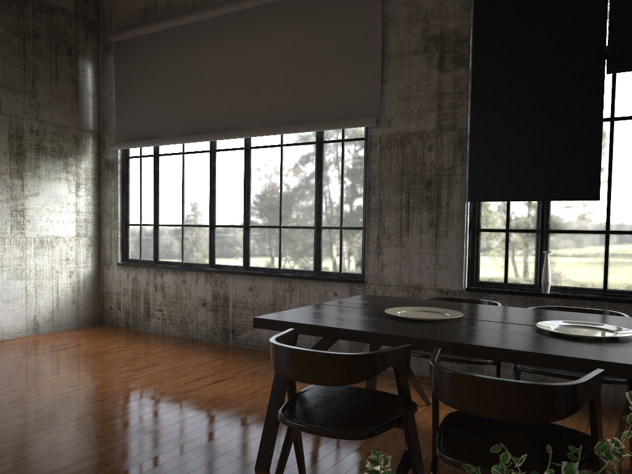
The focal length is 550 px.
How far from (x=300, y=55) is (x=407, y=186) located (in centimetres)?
212

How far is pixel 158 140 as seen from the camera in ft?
25.5

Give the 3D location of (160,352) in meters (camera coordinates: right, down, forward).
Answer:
(-1.95, 1.23, 6.85)

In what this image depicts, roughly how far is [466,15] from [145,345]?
550 centimetres

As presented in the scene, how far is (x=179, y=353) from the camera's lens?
22.4 ft

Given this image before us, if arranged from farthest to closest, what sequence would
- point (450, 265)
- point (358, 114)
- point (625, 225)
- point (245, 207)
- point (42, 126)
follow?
1. point (42, 126)
2. point (245, 207)
3. point (358, 114)
4. point (450, 265)
5. point (625, 225)

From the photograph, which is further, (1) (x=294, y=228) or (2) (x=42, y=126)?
(2) (x=42, y=126)

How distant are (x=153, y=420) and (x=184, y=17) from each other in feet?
17.9

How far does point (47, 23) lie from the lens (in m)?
7.80

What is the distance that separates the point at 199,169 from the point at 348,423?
5595 mm

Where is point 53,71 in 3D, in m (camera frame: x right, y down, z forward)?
(-3.79, -2.65, 7.90)

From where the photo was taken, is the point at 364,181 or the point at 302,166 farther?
the point at 302,166

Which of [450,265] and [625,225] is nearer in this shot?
[625,225]

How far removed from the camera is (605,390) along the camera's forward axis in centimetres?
503

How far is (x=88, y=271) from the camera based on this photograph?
28.0 ft

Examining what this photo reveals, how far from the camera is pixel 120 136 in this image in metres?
8.34

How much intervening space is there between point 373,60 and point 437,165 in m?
1.42

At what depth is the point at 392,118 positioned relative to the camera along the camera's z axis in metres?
6.04

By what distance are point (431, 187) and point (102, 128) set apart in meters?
5.51

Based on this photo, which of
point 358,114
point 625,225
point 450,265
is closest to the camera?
point 625,225

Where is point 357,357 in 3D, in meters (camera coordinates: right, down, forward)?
(0.20, 0.49, 2.62)

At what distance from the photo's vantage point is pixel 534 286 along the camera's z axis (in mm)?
5407

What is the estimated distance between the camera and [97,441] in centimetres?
400
